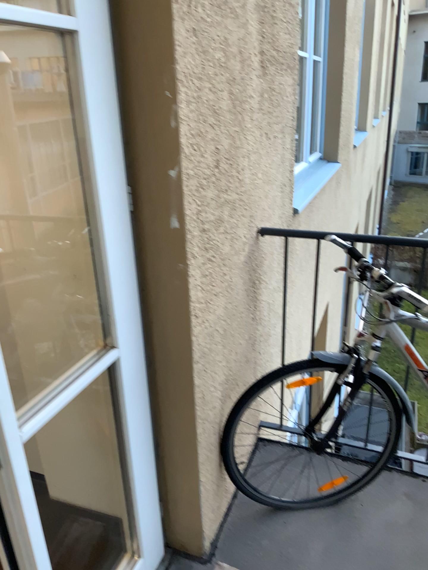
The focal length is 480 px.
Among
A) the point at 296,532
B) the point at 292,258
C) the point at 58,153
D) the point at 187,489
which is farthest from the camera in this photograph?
the point at 292,258

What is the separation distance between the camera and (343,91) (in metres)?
4.14

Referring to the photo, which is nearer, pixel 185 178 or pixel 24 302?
pixel 185 178

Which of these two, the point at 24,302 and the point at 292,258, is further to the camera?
the point at 292,258

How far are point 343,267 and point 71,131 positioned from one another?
1.02 meters

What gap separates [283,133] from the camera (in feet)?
7.68

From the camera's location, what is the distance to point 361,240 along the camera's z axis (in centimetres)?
180

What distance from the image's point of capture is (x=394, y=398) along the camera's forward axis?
1761 millimetres

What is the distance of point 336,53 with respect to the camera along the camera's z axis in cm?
396

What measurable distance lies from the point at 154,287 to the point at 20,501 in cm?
62

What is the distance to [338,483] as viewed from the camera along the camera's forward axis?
76.6 inches

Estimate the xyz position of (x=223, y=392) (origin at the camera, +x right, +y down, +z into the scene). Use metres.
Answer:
(0.04, 0.43, 1.81)

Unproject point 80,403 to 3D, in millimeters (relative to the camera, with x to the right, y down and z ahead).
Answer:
(-494, 463, 1768)

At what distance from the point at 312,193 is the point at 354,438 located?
191 centimetres

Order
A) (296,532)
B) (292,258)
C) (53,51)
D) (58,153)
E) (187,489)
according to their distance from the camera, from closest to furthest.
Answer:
(53,51) → (58,153) → (187,489) → (296,532) → (292,258)

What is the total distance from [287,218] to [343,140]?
2080 millimetres

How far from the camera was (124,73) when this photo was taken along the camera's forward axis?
3.72 ft

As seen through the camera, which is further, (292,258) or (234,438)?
(292,258)

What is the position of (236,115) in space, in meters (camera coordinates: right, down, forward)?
(0.08, -0.57, 1.65)

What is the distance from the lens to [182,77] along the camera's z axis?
120 centimetres

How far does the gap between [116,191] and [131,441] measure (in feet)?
2.50

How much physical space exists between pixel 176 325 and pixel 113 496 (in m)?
0.93

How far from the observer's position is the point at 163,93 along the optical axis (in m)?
1.17
